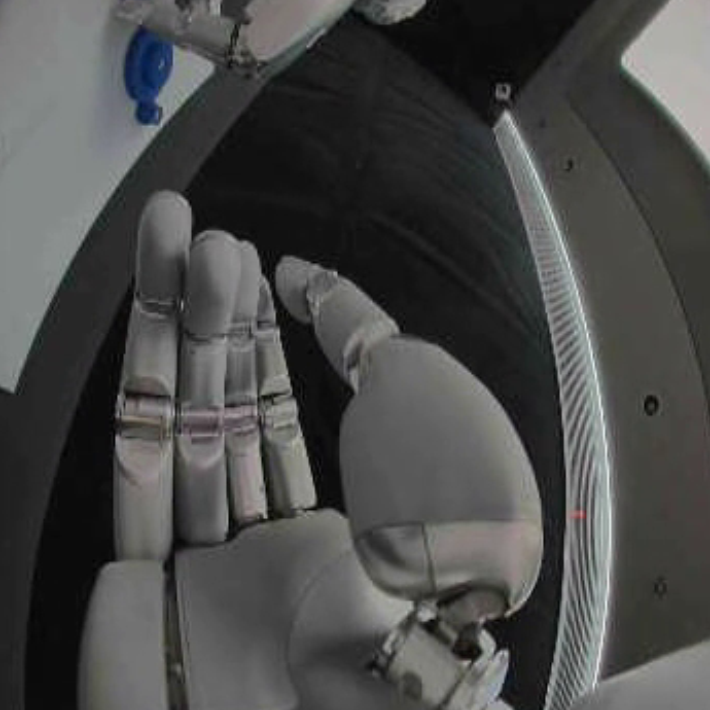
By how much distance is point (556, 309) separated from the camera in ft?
5.08

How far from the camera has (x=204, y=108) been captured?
1.067 feet

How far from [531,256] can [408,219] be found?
1242 millimetres

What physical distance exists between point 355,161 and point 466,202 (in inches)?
30.86

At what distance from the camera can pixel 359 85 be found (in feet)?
5.17

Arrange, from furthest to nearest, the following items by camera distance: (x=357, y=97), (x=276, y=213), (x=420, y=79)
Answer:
(x=420, y=79)
(x=357, y=97)
(x=276, y=213)

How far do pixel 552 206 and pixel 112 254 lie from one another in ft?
8.32

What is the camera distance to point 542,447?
1192mm

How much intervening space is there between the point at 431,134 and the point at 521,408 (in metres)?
1.57

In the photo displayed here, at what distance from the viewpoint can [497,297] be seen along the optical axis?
1386 millimetres

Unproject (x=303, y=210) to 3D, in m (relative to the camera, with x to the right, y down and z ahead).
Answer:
(-0.188, -0.443, 0.989)

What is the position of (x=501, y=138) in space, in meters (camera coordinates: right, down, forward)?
(1.687, -1.889, 2.531)

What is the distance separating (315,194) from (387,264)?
0.37m

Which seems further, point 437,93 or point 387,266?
point 437,93

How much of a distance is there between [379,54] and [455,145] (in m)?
1.08

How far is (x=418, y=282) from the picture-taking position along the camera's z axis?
1123mm

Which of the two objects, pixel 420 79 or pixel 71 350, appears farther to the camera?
pixel 420 79

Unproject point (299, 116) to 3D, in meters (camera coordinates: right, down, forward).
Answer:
(-0.252, -0.974, 1.185)

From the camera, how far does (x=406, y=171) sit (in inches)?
54.88

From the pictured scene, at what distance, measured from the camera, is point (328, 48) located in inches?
64.67

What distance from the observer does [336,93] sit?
4.627 feet

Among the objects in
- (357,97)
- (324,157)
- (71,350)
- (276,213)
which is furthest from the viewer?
(357,97)

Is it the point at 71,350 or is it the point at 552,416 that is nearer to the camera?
the point at 71,350
